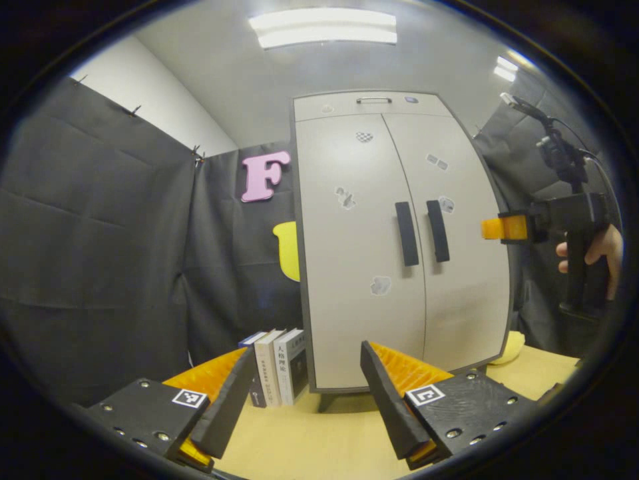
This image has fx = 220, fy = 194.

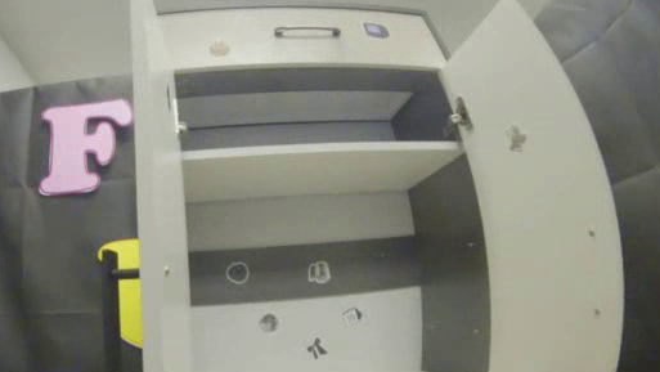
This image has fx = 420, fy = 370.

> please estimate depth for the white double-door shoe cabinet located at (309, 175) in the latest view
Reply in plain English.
The camera is 9.1 inches from the white double-door shoe cabinet located at (309, 175) in the latest view.
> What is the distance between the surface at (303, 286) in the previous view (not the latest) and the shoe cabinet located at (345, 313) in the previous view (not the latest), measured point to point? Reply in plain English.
Estimated: 4.7 inches.
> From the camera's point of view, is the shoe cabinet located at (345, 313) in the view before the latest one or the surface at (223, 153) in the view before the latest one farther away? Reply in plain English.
The surface at (223, 153) in the view before the latest one.
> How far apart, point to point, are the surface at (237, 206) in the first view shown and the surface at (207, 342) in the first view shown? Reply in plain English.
Close to 36.3 inches.
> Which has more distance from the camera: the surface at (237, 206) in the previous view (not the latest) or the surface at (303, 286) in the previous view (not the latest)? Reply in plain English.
It would be the surface at (237, 206) in the previous view (not the latest).
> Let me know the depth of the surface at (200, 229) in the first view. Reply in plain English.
Roughly 43.8 inches from the viewpoint.
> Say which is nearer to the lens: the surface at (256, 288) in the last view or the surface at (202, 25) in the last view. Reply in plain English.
It looks like the surface at (202, 25) in the last view is nearer.
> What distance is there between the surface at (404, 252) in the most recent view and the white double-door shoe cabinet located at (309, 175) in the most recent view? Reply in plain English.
The distance is about 3.7 inches.
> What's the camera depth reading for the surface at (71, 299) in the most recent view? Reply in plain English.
Maybe 10.2 inches.
